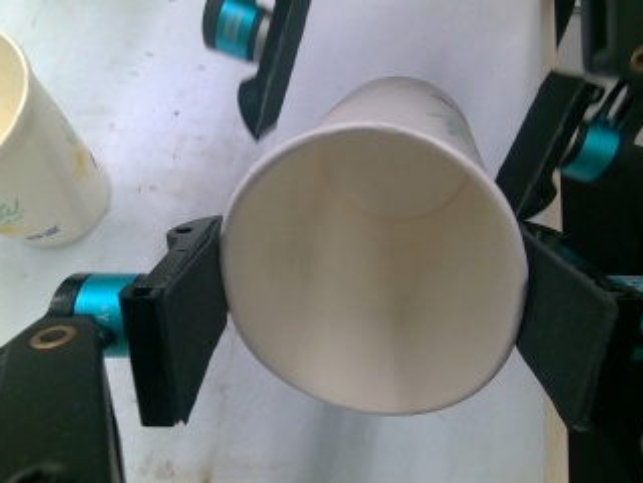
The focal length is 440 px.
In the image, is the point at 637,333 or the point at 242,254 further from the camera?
the point at 242,254

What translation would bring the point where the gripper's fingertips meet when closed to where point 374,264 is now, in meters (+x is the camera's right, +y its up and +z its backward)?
(0.007, 0.000, -0.026)

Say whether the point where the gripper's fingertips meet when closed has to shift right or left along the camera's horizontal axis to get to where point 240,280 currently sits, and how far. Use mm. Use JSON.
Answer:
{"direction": "left", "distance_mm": 28}

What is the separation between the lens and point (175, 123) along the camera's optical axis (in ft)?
0.780

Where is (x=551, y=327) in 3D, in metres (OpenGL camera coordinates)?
(0.042, -0.016, -0.079)

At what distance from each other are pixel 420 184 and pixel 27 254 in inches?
7.63

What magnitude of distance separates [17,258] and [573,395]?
0.240m

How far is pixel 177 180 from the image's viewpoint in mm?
227

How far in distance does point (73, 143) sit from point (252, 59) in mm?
110

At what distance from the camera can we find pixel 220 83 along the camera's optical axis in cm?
24.6

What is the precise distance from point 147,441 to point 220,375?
4.1cm

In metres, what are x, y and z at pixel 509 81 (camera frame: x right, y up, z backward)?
(0.106, 0.090, -0.245)

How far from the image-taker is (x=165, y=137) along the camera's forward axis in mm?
235

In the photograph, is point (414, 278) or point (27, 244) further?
point (27, 244)

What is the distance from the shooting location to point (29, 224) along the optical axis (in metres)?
0.182

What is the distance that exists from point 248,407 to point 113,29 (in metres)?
0.230

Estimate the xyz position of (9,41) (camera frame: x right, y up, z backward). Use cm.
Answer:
(-11.2, 7.1, -15.5)

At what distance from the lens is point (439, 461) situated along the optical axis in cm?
18.5

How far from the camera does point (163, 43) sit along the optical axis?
0.255 m

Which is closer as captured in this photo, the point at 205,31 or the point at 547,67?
the point at 205,31

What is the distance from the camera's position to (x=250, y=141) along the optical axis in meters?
0.233

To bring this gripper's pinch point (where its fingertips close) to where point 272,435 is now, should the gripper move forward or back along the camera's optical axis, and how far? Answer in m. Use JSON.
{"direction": "forward", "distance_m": 0.075}

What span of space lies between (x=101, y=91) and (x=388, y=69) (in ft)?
0.535

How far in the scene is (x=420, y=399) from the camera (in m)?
0.092

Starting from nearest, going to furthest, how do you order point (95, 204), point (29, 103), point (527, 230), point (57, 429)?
point (57, 429)
point (527, 230)
point (29, 103)
point (95, 204)

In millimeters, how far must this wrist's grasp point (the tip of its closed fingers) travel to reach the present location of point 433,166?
49

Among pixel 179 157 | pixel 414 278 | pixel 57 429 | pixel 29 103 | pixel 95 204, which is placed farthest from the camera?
pixel 179 157
